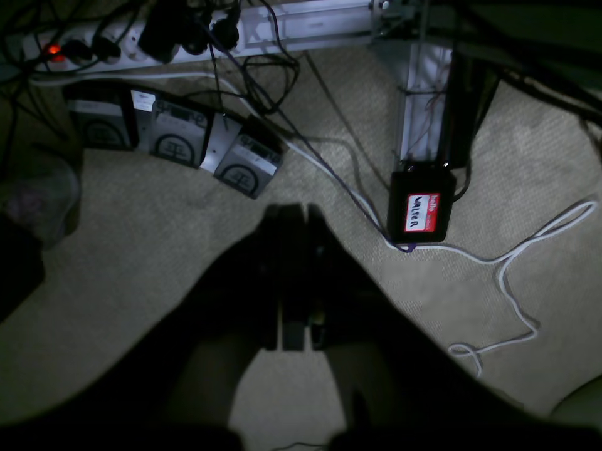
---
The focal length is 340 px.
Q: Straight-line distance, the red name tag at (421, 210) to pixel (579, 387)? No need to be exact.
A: 84 cm
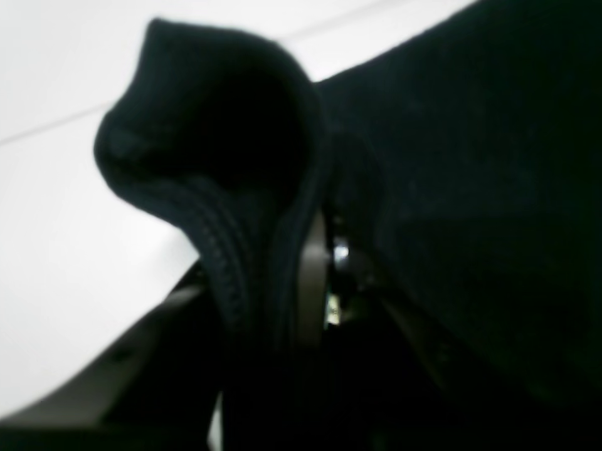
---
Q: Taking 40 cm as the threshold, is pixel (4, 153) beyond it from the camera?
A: no
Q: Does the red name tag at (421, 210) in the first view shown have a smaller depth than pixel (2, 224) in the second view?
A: no
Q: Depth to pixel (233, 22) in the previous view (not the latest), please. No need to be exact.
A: 39 cm
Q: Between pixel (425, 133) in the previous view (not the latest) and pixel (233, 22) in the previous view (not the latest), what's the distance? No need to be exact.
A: 30 cm
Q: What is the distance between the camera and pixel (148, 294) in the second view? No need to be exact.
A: 15 cm
